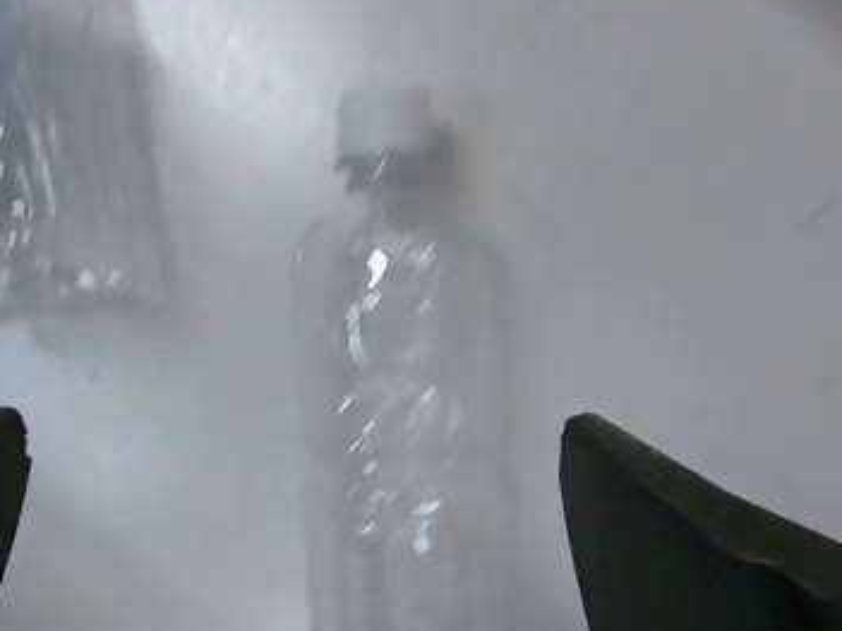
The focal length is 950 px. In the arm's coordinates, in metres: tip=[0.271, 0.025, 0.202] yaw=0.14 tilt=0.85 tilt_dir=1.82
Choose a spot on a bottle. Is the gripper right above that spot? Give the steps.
Bottle: at (397, 301)
Going straight down, the gripper lands at: (383, 354)
Offset right in the picture ≈ 0.005 m
Offset up in the picture ≈ 0.020 m
Picture right, in the arm's axes = (cos(yaw), sin(yaw)) = (cos(0.14), sin(0.14)) = (0.990, 0.140)
Picture up, in the arm's axes = (-sin(yaw), cos(yaw)) = (-0.140, 0.990)
Move = offset right · picture right + offset up · picture up = 0.005 · (0.990, 0.140) + 0.020 · (-0.140, 0.990) = (0.002, 0.021) m
New position = tip + move = (0.271, 0.025) + (0.002, 0.021) = (0.273, 0.046) m
Length of the move = √(0.002² + 0.021²) = 0.021 m
Lined up (within 0.02 m)? 0.021 ≥ 0.02, so no
